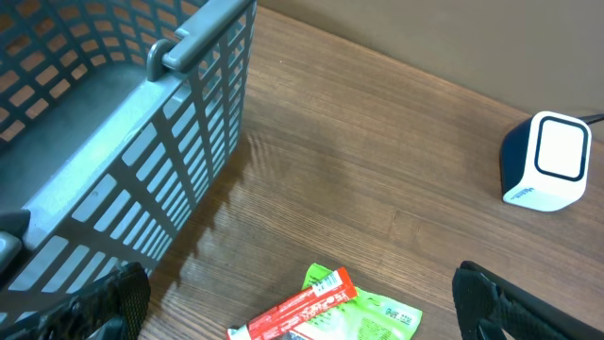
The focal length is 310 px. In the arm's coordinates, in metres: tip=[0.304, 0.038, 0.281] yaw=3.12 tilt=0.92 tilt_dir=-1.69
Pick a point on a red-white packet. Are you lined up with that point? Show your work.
Red-white packet: pixel (332, 291)
Where the gripper would land if lowered straight down: (269, 309)
Offset right in the image ~ 0.067 m
Offset up in the image ~ 0.018 m
Image right, in the arm's axes = (cos(yaw), sin(yaw)) = (cos(3.12), sin(3.12)) = (-1.000, 0.022)
Image up, in the arm's axes = (-sin(yaw), cos(yaw)) = (-0.022, -1.000)
Move = offset right * image right + offset up * image up = 0.067 * (-1.000, 0.022) + 0.018 * (-0.022, -1.000) = (-0.067, -0.017) m
Goal = tip + move = (0.304, 0.038) + (-0.067, -0.017) = (0.237, 0.021) m
Distance to move = sqrt((-0.067)**2 + (-0.017)**2) = 0.069 m
Lined up (within 0.02 m)? 0.069 >= 0.02, so no
